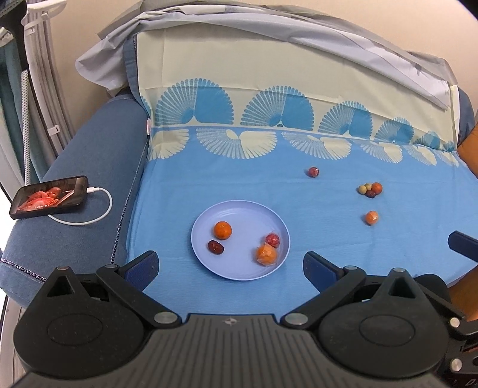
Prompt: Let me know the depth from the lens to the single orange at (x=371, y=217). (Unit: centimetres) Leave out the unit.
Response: 48.7

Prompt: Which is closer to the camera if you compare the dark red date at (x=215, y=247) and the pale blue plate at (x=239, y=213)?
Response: dark red date

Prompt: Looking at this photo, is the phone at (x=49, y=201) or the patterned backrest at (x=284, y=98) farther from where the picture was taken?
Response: patterned backrest

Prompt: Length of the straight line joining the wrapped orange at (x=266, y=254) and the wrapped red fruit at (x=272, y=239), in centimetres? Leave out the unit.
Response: 4.2

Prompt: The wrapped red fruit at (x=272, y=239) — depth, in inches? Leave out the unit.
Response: 17.1

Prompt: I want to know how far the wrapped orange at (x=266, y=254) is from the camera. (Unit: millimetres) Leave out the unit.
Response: 404

